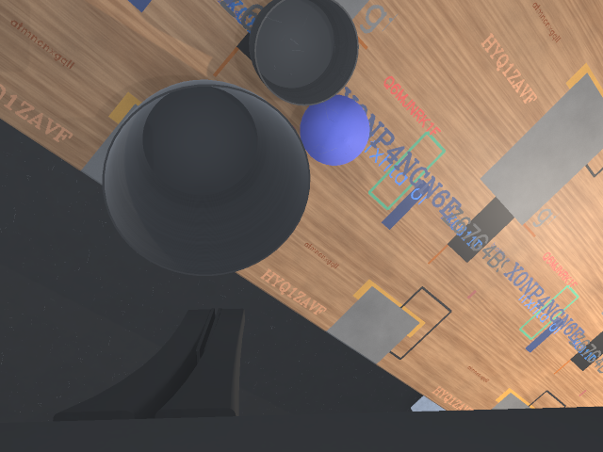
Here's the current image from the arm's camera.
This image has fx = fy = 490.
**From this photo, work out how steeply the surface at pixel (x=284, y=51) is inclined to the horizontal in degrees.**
0°

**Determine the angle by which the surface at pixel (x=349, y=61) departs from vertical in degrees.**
1°

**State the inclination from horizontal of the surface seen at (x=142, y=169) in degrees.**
76°

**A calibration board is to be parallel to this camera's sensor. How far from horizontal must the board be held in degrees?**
30°

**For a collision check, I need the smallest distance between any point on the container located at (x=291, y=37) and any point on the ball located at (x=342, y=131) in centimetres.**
0.5 centimetres

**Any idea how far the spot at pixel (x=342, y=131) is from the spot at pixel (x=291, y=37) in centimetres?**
8.7 centimetres

